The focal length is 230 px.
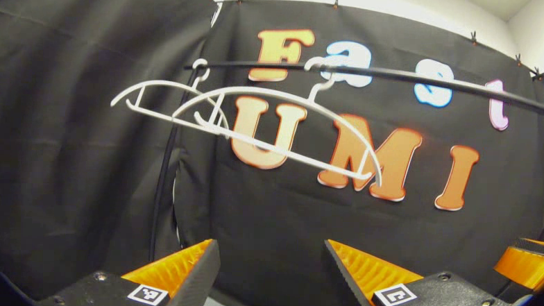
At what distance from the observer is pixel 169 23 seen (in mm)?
724

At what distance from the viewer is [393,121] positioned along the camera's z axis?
68.4 centimetres

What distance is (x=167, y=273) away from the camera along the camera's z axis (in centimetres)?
10.5

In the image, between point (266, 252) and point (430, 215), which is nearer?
point (430, 215)

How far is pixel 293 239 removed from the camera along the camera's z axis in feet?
2.659

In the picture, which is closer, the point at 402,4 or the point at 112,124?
the point at 112,124

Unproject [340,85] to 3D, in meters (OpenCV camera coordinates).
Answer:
(0.251, -0.279, 0.748)

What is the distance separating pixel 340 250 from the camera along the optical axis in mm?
145

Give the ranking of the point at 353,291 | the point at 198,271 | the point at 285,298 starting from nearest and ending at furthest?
the point at 353,291
the point at 198,271
the point at 285,298

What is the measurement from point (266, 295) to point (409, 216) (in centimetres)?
74.7

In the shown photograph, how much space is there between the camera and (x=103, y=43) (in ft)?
1.568

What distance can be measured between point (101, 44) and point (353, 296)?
851 mm

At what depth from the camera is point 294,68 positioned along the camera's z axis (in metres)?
0.341

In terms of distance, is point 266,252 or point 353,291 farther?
point 266,252

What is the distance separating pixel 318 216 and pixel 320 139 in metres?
0.320

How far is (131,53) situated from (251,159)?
65.9cm

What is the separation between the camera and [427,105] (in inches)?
25.45

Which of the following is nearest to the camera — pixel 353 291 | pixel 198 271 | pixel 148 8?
pixel 353 291

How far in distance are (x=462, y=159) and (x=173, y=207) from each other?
52.21 inches

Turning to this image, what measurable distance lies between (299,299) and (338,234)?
435 millimetres

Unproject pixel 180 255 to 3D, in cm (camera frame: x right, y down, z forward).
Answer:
(-6.3, 8.2, 13.1)

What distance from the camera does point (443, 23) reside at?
2.344ft

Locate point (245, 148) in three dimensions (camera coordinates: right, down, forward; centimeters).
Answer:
(-10.2, -2.1, 86.8)
